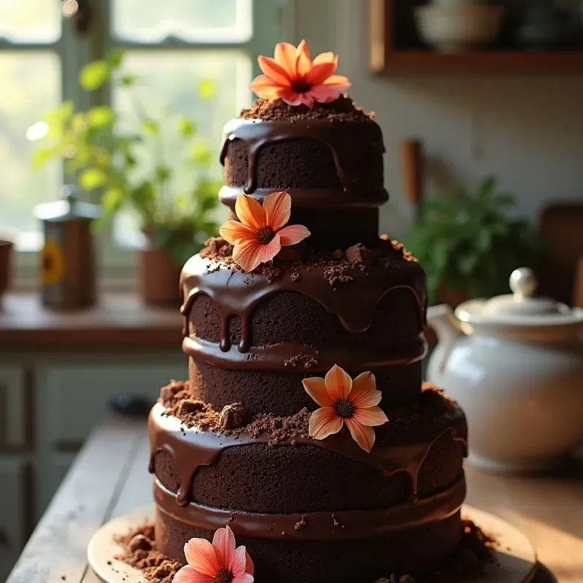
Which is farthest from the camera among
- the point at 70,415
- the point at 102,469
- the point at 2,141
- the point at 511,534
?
the point at 2,141

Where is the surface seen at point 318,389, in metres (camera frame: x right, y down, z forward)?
(0.03, 0.11, 1.19)

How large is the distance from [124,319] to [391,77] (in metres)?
0.90

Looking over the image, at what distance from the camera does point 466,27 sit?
2494 millimetres

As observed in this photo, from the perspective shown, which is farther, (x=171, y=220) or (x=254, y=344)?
(x=171, y=220)

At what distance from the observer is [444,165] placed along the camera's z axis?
110 inches

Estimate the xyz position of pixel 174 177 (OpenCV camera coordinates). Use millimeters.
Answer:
(-313, -305, 2934)

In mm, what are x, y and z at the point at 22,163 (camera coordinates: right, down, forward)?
(-725, -344, 2966)

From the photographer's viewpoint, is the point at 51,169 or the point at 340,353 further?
the point at 51,169

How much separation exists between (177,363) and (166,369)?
28mm

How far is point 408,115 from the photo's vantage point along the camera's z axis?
277 centimetres

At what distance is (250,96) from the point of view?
114 inches

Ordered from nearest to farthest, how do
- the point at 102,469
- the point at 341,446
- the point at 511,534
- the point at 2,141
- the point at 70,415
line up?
1. the point at 341,446
2. the point at 511,534
3. the point at 102,469
4. the point at 70,415
5. the point at 2,141

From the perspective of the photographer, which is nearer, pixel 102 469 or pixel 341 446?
pixel 341 446

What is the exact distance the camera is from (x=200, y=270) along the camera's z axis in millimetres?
1291

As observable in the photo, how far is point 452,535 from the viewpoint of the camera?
133cm

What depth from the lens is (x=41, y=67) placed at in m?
2.91

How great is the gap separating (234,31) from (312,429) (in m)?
1.92

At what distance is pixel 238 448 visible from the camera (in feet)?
3.99

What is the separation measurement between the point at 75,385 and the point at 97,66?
0.77m

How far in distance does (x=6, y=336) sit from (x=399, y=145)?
107 cm

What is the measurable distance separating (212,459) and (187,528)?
11 centimetres

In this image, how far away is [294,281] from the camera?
121cm
